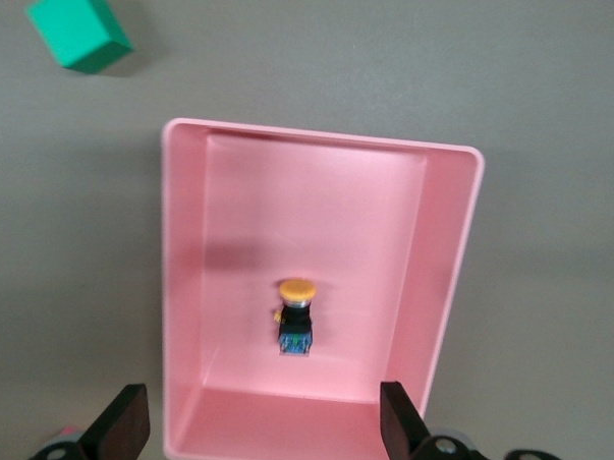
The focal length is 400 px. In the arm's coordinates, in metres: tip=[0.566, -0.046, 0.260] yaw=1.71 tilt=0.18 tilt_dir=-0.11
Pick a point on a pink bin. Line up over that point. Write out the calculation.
Pink bin: at (361, 216)
Spot straight below the gripper: (288, 230)
Offset right in the image ≈ 0.077 m
Offset up in the image ≈ 0.015 m
Image right, in the arm's axes = (cos(yaw), sin(yaw)) = (cos(1.71), sin(1.71)) = (-0.139, 0.990)
Image up, in the arm's axes = (-sin(yaw), cos(yaw)) = (-0.990, -0.139)
Move = offset right · image right + offset up · image up = 0.077 · (-0.139, 0.990) + 0.015 · (-0.990, -0.139) = (-0.026, 0.074) m
Goal = tip + move = (0.566, -0.046) + (-0.026, 0.074) = (0.540, 0.028) m
Distance to move = √((-0.026)² + 0.074²) = 0.078 m
Lined up before the move (within 0.02 m)? 0.078 ≥ 0.02, so no
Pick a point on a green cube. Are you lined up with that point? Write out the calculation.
Green cube: at (80, 31)
Spot straight below the gripper: (288, 230)
Offset right in the image ≈ -0.165 m
Offset up in the image ≈ 0.184 m
Image right, in the arm's axes = (cos(yaw), sin(yaw)) = (cos(1.71), sin(1.71)) = (-0.139, 0.990)
Image up, in the arm's axes = (-sin(yaw), cos(yaw)) = (-0.990, -0.139)
Move = offset right · image right + offset up · image up = -0.165 · (-0.139, 0.990) + 0.184 · (-0.990, -0.139) = (-0.159, -0.189) m
Goal = tip + move = (0.566, -0.046) + (-0.159, -0.189) = (0.407, -0.235) m
Distance to move = √((-0.159)² + (-0.189)²) = 0.247 m
Lined up (within 0.02 m)? 0.247 ≥ 0.02, so no
